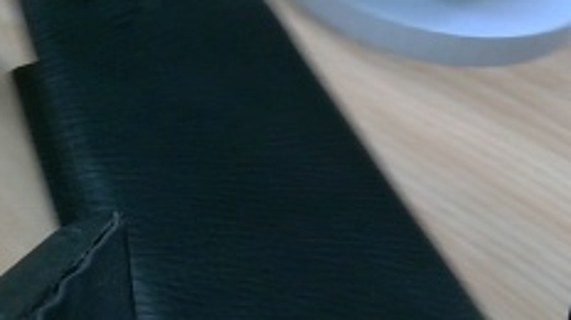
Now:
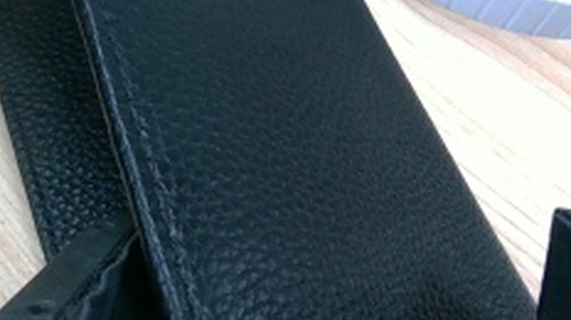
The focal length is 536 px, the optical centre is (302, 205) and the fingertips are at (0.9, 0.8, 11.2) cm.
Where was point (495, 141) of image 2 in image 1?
[434, 151]
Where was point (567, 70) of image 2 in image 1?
[495, 91]
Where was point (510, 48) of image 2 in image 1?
[444, 78]
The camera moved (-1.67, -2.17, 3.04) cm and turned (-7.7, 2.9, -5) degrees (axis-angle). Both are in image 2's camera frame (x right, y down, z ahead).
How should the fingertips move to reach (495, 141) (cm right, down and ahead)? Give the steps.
Match in image 1: (434, 151)
Lens distortion: small
With the camera's turn undone = (434, 151) rotated by (7.7, -2.9, 5) degrees = (415, 89)
Disparity in x = 415 - 495 = -80 px
Pixels from centre = 415 - 302 = 113 px
Depth = (focal length × move right - pixels from centre × move ahead) / disparity = (536 × (-1.67) - 113 × 3.04) / (-80) = (-895.12 - 343.52) / (-80) = -1238.64 / (-80) = 15.5 cm
Right of the camera = (x - centre x) × depth / focal length = (495 - 302) × 15.5 / 536 = 5.6 cm
Down from the camera = (y - centre y) × depth / focal length = (141 - 205) × 15.5 / 536 = -1.9 cm
Offset = (right, down, depth) - fingertips = (5.6, -1.9, 15.5) - (0.9, 0.8, 11.2) = (4.7, -2.7, 4.3) cm
If I closed now, would that point be between the fingertips? no
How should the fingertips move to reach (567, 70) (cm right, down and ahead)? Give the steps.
Match in image 1: (495, 91)
Lens distortion: small
With the camera's turn undone = (495, 91) rotated by (7.7, -2.9, 5) degrees = (484, 33)
Disparity in x = 484 - 567 = -83 px
Pixels from centre = 484 - 302 = 182 px
Depth = (focal length × move right - pixels from centre × move ahead) / disparity = (536 × (-1.67) - 182 × 3.04) / (-83) = (-895.12 - 553.28) / (-83) = -1448.4 / (-83) = 17.5 cm
Right of the camera = (x - centre x) × depth / focal length = (567 - 302) × 17.5 / 536 = 8.7 cm
Down from the camera = (y - centre y) × depth / focal length = (70 - 205) × 17.5 / 536 = -4.4 cm
Offset = (right, down, depth) - fingertips = (8.7, -4.4, 17.5) - (0.9, 0.8, 11.2) = (7.8, -5.2, 6.3) cm
If I closed now, would that point be between the fingertips? no
